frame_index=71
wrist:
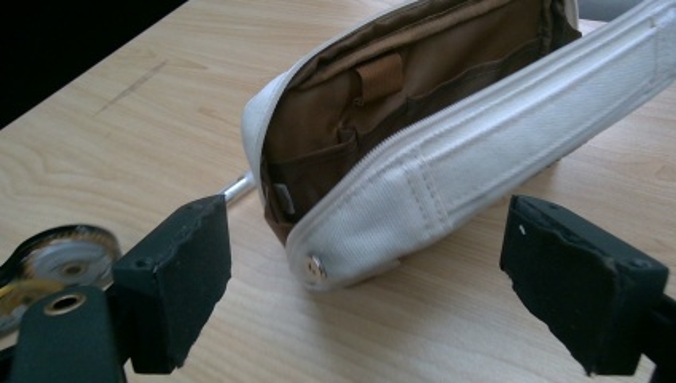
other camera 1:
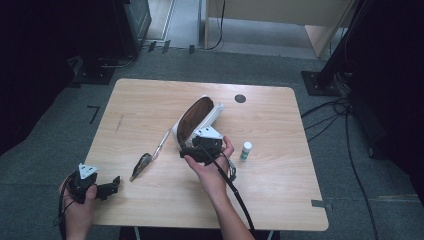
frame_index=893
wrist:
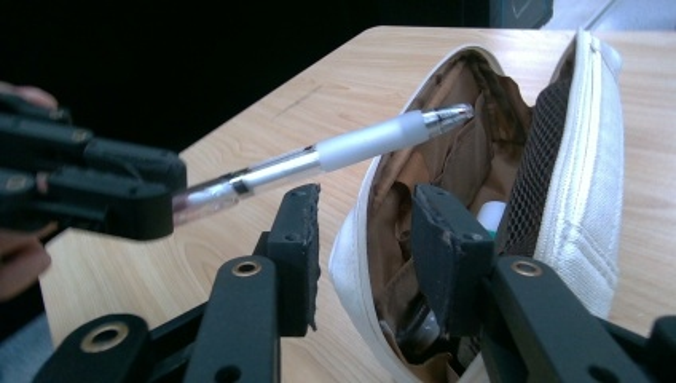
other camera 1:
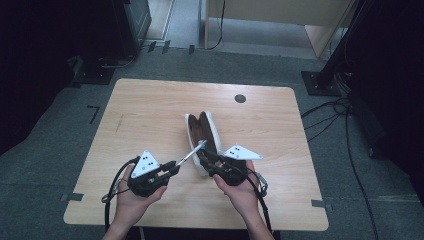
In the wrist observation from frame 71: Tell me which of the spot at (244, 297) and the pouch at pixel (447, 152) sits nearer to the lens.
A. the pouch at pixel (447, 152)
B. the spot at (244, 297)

A

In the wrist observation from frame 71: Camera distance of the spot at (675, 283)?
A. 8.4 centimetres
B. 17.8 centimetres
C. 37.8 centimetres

B

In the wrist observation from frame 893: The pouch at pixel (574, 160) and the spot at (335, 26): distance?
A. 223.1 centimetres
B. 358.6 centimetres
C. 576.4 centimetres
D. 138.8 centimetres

D

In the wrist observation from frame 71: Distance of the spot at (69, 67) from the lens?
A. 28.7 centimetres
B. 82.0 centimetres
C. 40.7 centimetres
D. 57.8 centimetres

B

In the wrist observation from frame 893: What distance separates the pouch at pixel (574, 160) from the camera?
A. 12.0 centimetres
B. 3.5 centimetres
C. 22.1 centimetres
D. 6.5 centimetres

A

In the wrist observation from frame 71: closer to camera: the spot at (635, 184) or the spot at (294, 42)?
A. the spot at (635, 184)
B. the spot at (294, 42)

A

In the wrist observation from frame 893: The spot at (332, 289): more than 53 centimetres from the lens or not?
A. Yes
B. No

B

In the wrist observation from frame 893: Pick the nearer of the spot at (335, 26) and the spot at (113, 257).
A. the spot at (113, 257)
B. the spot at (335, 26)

A

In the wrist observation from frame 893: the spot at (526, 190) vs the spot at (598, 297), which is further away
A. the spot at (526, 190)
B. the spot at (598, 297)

A

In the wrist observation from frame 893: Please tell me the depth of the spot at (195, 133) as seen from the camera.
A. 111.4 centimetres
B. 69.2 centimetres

A

